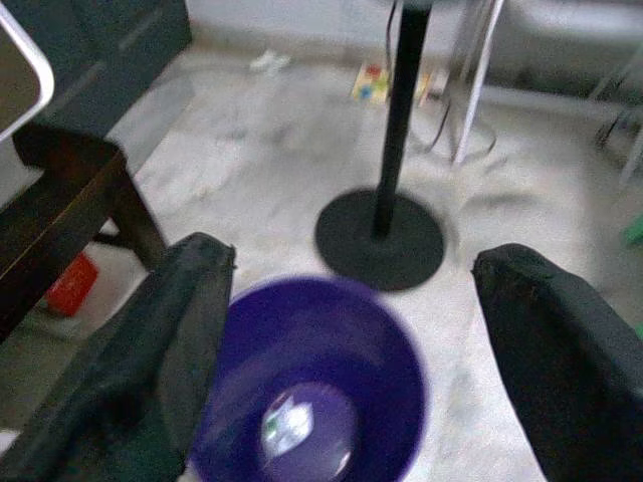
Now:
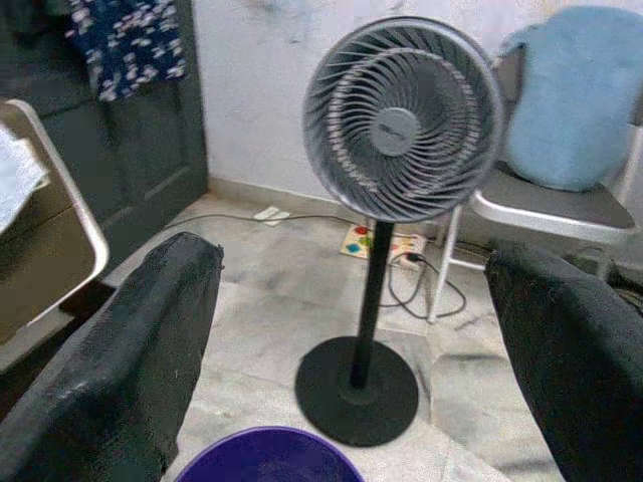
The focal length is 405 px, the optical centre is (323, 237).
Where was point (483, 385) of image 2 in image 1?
[515, 224]
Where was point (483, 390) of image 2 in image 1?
[515, 229]
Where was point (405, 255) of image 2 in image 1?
[427, 93]
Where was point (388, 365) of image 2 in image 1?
[412, 211]
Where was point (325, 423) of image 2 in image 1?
[348, 273]
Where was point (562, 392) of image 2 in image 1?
on the gripper
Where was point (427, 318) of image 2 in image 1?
[453, 160]
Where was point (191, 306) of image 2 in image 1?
on the gripper
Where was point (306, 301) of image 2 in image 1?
[318, 153]
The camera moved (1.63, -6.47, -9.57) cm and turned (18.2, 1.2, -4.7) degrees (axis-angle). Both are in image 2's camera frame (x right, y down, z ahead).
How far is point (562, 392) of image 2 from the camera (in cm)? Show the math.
In image 1: it moves with the camera, so can't triangulate
Estimated depth ≈ 7.0 cm
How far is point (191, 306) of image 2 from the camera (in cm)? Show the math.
In image 1: it moves with the camera, so can't triangulate
Estimated depth ≈ 7.7 cm
